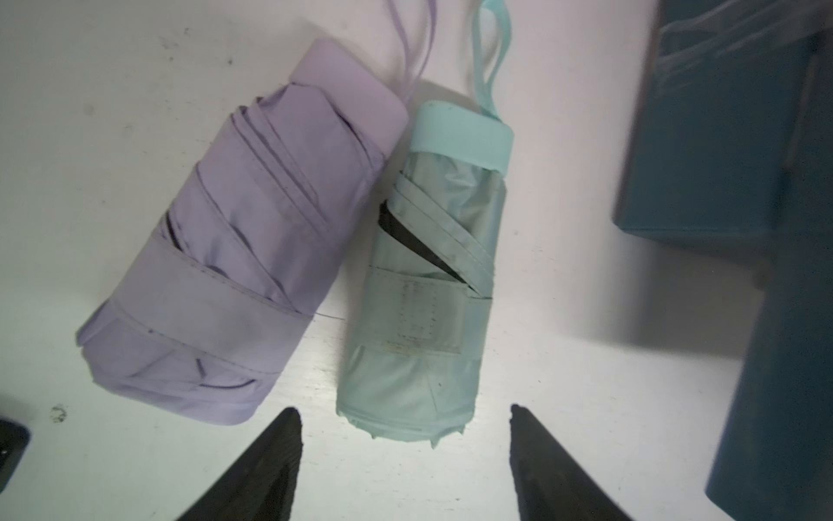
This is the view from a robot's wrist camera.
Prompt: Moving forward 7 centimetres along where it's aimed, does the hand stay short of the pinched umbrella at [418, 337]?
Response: No.

